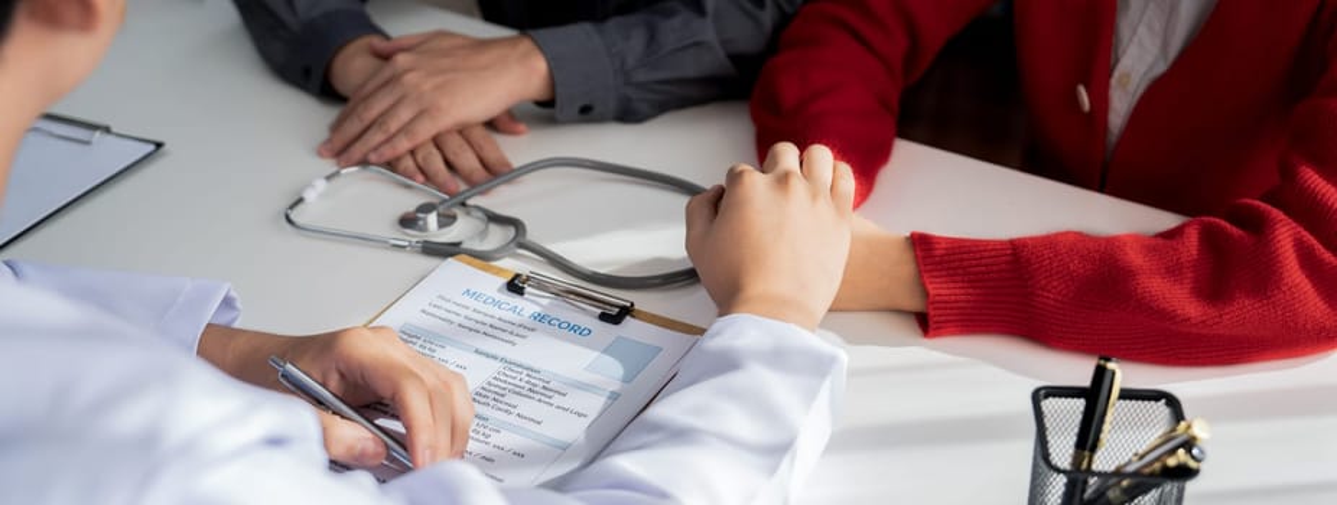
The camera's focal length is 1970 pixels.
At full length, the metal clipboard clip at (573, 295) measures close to 9 centimeters.
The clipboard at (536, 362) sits 141 centimeters from the camera.
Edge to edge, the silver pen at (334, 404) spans 1 centimeter.
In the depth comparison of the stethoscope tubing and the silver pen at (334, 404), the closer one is the silver pen.
